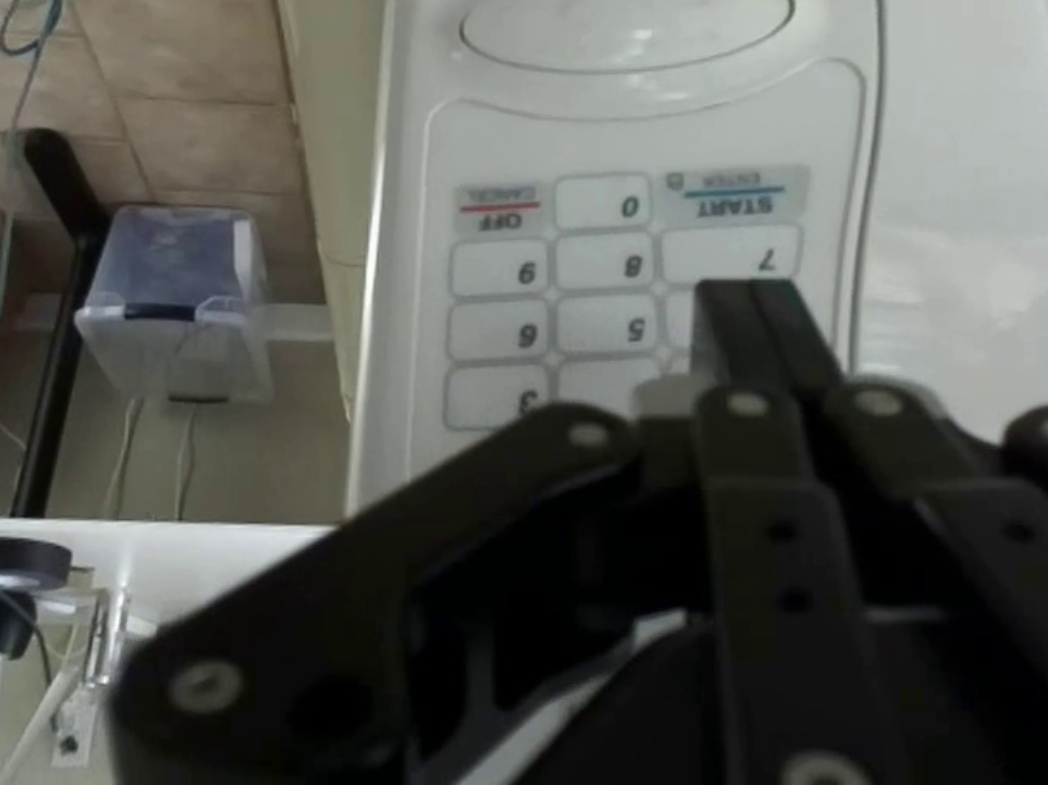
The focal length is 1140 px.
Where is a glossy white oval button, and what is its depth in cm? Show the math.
Location: (621, 16)
Edge pixels: (461, 22), (792, 9)
Span in the image = sqrt((792 - 461)**2 + (22 - 9)**2) = 331 px
True span ~ 6.4 cm
Depth = focal length * true span / span in the image = 1140 * 6.4 / 331 = 22.0 cm
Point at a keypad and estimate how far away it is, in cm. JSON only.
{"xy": [585, 253], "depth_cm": 19.9}
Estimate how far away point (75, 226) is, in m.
2.210
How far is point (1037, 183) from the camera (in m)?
0.197
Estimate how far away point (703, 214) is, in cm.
20.0
